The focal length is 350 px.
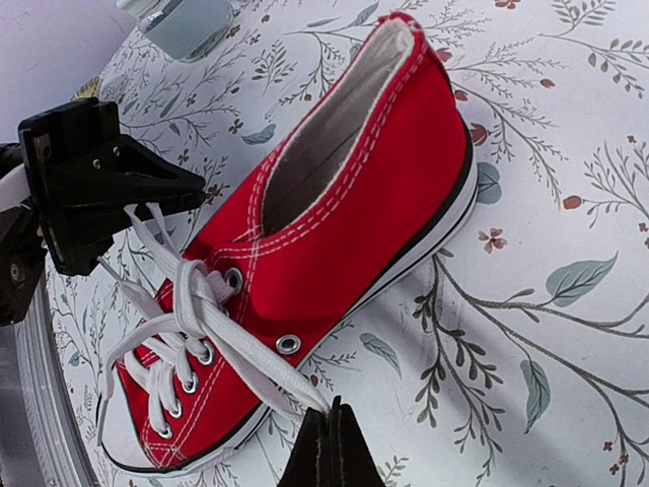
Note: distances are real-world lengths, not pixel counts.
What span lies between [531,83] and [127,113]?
1.312 ft

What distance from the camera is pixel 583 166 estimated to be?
11.3 centimetres

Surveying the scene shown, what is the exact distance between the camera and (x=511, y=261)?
120 mm

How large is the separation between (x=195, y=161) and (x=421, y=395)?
210 millimetres

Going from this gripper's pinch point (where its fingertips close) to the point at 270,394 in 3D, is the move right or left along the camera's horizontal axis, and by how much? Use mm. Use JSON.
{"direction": "left", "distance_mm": 19}

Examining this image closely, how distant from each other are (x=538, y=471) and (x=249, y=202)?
14.7 centimetres

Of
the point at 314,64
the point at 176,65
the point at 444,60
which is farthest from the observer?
the point at 176,65

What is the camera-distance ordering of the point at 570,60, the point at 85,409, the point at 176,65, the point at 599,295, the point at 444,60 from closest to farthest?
the point at 599,295
the point at 570,60
the point at 444,60
the point at 85,409
the point at 176,65

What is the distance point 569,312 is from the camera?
0.342 ft

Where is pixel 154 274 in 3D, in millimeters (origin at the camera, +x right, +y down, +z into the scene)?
(-121, 24, 223)

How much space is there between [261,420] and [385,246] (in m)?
0.101

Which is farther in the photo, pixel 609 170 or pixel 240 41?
pixel 240 41

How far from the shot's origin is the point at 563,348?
0.334 ft

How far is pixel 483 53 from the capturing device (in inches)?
5.86

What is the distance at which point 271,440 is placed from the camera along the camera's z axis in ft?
0.482

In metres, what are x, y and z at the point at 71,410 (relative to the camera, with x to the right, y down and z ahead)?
(-0.259, 0.172, 0.256)

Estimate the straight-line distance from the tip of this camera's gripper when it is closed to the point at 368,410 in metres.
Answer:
0.044

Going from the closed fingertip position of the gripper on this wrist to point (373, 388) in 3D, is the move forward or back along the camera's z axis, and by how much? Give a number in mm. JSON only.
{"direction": "forward", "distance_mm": 39}

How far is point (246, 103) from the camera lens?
0.225 metres

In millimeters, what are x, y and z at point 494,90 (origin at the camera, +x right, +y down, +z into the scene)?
(80, -72, 141)

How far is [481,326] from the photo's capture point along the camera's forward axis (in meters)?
0.120

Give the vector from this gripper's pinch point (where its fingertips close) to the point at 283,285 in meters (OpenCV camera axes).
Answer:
(-0.014, -0.039, 0.010)

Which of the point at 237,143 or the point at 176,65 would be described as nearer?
the point at 237,143

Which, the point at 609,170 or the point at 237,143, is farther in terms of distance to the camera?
the point at 237,143

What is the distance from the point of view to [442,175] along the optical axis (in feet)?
0.347

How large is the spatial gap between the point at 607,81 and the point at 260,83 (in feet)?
0.704

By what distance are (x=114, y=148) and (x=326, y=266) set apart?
0.158 metres
